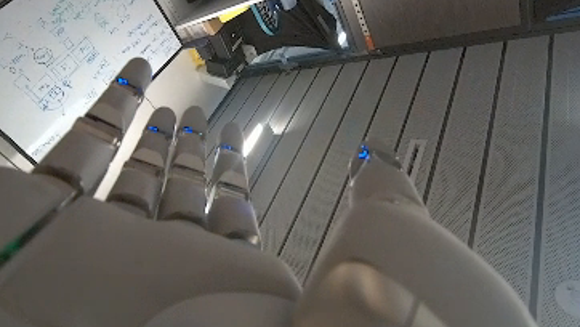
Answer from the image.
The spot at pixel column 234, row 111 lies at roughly 256 centimeters from the camera.
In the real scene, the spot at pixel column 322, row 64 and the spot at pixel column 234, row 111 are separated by 70 centimeters, point to point.
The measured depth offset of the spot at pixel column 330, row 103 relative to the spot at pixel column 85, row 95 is 39 centimeters.
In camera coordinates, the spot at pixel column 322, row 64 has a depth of 243 centimeters.
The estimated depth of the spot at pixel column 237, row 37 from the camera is 233 centimeters.
